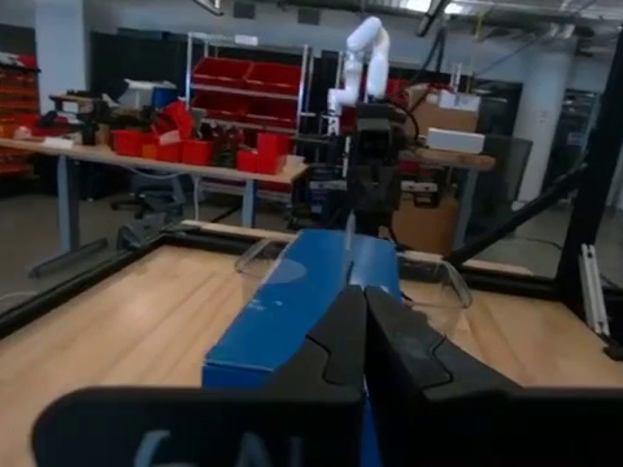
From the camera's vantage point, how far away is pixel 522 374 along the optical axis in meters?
0.48

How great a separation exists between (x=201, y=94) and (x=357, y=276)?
470.7cm

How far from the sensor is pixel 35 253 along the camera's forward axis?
3.03 meters

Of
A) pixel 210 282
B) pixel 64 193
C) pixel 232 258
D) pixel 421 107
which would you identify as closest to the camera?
pixel 210 282

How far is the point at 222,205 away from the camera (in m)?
4.70

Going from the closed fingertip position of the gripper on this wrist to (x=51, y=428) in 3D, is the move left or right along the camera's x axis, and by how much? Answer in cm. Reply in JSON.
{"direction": "left", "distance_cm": 3.6}

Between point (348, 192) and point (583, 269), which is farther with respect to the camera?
point (583, 269)

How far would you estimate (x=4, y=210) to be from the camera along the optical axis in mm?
3891

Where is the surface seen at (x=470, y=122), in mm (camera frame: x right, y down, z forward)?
(956, -666, 2484)

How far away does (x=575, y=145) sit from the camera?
5006 mm

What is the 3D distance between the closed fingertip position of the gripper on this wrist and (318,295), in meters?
0.08

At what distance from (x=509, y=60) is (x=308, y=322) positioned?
5760 millimetres

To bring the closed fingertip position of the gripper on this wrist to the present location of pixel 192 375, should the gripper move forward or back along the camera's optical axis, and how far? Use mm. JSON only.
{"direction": "forward", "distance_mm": 317}

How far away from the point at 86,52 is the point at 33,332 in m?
5.40

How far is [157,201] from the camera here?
3.54 m

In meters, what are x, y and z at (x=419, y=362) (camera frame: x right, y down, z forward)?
(0.017, 0.021, 0.066)

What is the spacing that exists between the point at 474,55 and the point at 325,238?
5.53 metres

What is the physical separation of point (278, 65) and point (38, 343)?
446.5 centimetres

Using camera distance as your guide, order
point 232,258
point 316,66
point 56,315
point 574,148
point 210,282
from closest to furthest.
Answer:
point 56,315, point 210,282, point 232,258, point 316,66, point 574,148

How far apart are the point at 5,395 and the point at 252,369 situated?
36.1 centimetres

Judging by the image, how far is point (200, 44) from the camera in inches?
190.68

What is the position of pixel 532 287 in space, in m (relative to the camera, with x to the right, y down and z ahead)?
(0.394, 0.096, 0.728)

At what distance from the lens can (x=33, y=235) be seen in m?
3.38

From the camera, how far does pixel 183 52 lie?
485.7cm

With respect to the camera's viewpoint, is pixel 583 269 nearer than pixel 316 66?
Yes

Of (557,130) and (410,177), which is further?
(557,130)

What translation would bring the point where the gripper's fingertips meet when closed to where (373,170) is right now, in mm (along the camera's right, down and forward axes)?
(67, -103, 444)
